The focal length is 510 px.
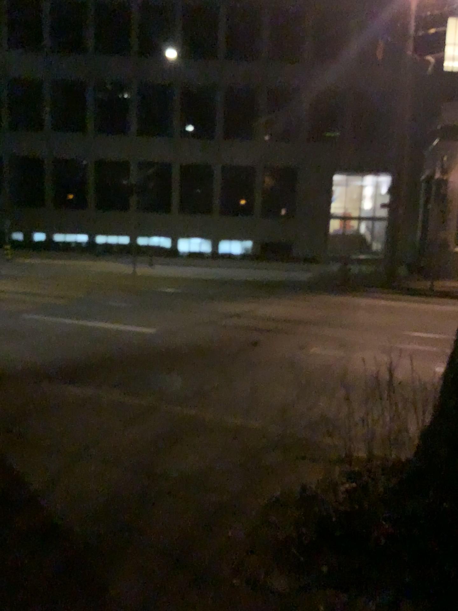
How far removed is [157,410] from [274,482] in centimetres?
173

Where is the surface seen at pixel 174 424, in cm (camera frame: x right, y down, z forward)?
(-43, 101, 413)

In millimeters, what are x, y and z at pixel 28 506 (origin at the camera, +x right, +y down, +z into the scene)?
(-1041, 1081, 2684)

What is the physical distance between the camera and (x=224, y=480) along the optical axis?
120 inches

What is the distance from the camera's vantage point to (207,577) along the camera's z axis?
7.13ft

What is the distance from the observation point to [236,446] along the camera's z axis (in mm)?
3689

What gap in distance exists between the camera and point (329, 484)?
281 cm

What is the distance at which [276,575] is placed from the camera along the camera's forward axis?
7.06 ft

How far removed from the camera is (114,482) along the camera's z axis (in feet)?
9.80

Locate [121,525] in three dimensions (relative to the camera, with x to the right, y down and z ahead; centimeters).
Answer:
(-52, 112, 254)

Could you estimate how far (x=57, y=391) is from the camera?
4.94 meters

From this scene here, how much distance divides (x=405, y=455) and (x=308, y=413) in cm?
191

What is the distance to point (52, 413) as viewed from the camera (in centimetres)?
430

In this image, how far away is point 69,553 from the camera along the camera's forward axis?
7.65 feet
